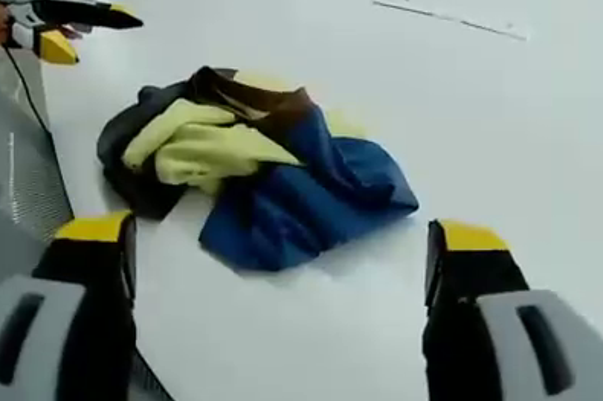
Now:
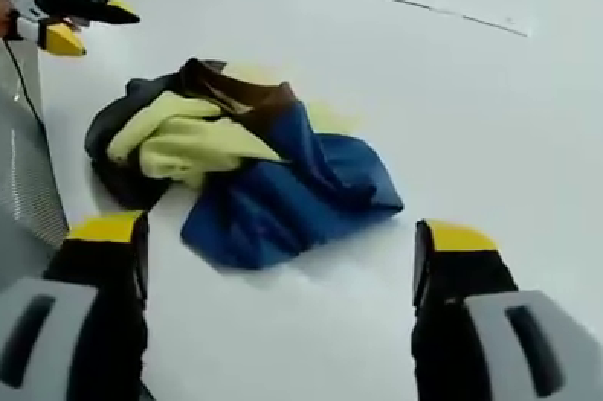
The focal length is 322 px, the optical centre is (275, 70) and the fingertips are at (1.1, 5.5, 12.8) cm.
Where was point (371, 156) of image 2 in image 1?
[384, 157]
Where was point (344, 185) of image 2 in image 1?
[363, 185]
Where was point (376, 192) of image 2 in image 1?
[394, 191]
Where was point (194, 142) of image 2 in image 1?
[211, 148]
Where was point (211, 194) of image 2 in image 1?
[229, 198]
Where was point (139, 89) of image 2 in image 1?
[151, 96]
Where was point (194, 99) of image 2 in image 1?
[207, 106]
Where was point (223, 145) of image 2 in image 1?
[240, 150]
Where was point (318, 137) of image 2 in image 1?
[335, 140]
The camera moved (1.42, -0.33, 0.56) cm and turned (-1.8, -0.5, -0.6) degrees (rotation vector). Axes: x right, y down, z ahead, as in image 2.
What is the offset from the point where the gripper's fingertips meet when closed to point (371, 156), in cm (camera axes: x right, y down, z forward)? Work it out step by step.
Match in image 1: (384, 157)
Lens distortion: too large to triangulate
Depth by eye: about 21.3 cm
Right of the camera: about 6.7 cm
Down from the camera: about 6.0 cm
From the fingertips = (right, down, depth) - fingertips = (6.7, 6.0, 21.3) - (1.1, 5.5, 12.8) = (5.6, 0.5, 8.5) cm
Between the fingers? no
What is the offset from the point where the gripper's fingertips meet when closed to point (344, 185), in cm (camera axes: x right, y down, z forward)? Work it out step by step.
Match in image 1: (363, 185)
Lens distortion: too large to triangulate
Depth by eye: about 18.4 cm
Right of the camera: about 4.2 cm
Down from the camera: about 7.0 cm
From the fingertips = (right, down, depth) - fingertips = (4.2, 7.0, 18.4) - (1.1, 5.5, 12.8) = (3.1, 1.5, 5.6) cm
Between the fingers? no
